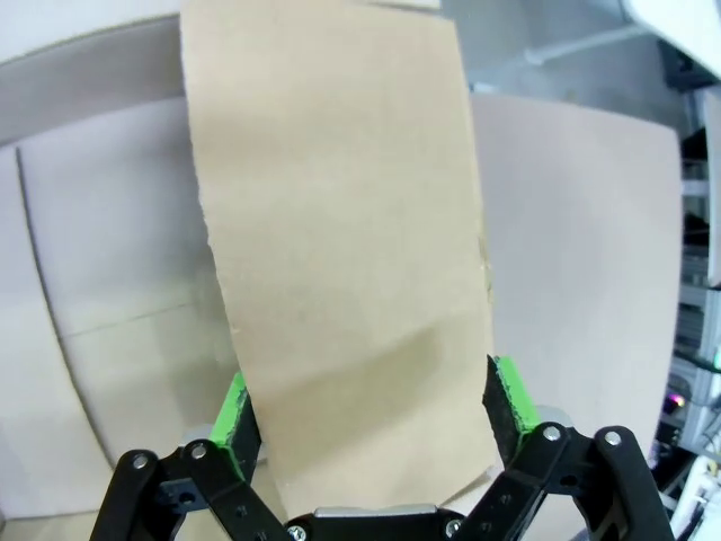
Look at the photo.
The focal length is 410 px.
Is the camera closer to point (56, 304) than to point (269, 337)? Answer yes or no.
no
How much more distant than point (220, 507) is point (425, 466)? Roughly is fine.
approx. 4in
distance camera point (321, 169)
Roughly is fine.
approx. 5in
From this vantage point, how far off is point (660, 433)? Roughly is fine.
approx. 46in
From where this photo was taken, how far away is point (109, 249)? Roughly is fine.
approx. 8in
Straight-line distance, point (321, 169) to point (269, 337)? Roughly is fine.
approx. 2in
